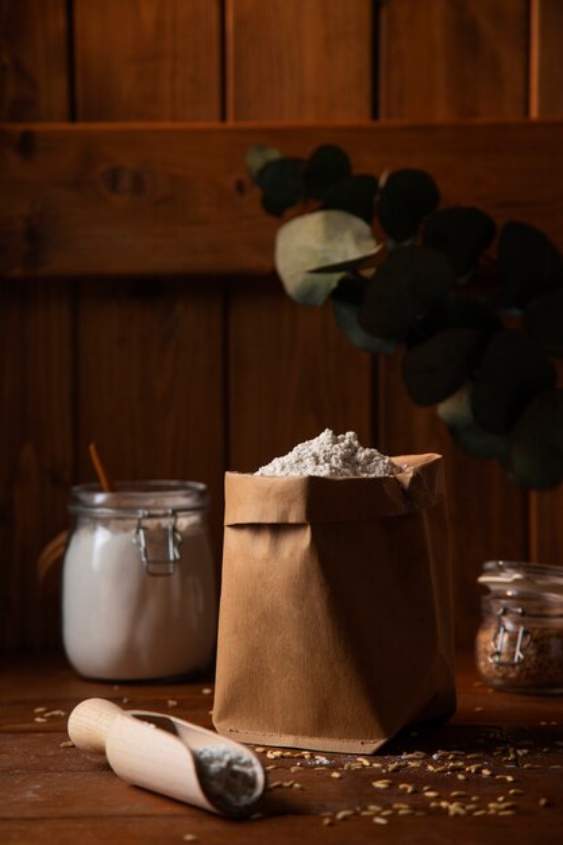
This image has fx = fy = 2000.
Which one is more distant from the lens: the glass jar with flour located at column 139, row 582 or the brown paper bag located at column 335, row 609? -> the glass jar with flour
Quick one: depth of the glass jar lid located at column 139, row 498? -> 4.9 ft
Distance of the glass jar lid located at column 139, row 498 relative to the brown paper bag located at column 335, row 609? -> 0.9 ft
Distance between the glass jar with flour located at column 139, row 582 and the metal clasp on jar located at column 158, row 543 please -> 0.1 ft
